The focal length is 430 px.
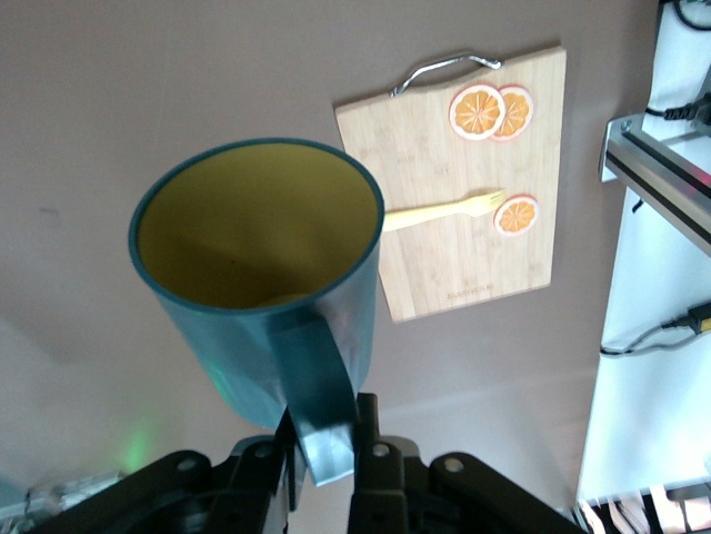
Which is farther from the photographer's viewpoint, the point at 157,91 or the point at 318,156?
the point at 157,91

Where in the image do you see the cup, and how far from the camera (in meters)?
[261,278], 0.211 meters

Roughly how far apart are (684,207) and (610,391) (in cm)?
60.7

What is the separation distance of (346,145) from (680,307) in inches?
25.63

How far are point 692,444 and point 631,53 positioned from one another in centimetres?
108.5

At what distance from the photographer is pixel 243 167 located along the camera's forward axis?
173mm

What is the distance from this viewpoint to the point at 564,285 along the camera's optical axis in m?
0.659

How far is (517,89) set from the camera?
43.8 centimetres

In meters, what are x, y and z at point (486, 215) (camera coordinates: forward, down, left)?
(0.541, -0.071, -0.160)

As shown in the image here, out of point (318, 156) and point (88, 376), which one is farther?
point (88, 376)

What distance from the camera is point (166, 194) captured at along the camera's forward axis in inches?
6.15

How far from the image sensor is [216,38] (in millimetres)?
399

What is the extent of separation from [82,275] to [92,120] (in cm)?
21.9

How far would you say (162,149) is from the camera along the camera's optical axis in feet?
1.512

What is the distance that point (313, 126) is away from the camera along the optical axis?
18.19 inches

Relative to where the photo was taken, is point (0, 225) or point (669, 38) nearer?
point (669, 38)

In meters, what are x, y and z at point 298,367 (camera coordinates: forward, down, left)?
(0.118, 0.026, 0.017)

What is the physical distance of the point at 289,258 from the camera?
20.6cm
